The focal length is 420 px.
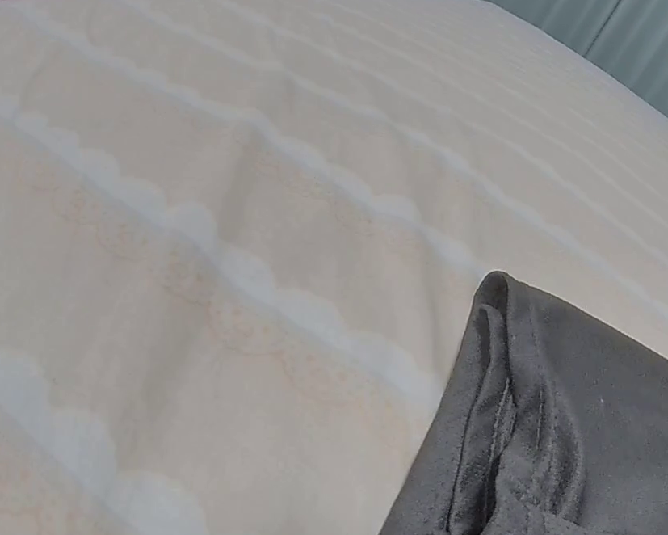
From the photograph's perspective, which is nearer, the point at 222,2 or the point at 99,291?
the point at 99,291

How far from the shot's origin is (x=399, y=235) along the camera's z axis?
189 millimetres

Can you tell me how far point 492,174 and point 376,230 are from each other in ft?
0.387

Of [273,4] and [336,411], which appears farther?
[273,4]

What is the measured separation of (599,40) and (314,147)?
1.489 meters

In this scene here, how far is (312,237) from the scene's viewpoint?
0.175m

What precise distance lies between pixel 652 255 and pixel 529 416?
0.757 ft

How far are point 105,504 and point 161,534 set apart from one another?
16 mm

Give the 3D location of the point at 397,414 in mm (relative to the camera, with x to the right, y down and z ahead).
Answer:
(19, 46, 126)

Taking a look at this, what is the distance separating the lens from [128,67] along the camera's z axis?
249mm

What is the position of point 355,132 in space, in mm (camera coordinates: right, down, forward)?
(10, -79, 248)

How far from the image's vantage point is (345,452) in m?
0.114

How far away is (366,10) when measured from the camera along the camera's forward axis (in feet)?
1.652

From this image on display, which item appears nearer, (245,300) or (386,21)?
(245,300)

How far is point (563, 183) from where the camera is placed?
28.9 cm

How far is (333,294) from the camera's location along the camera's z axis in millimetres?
156

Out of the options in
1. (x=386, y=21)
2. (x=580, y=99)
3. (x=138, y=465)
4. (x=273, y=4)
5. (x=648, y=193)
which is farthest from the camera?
(x=580, y=99)

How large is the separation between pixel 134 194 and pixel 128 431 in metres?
0.097

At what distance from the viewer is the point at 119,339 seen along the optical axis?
0.124 m

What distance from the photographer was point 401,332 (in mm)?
150

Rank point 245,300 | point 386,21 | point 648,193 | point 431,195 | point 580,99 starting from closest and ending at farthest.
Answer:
point 245,300, point 431,195, point 648,193, point 386,21, point 580,99

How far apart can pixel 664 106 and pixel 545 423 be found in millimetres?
1595

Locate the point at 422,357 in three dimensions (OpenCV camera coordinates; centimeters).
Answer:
(3.1, 3.2, 14.4)
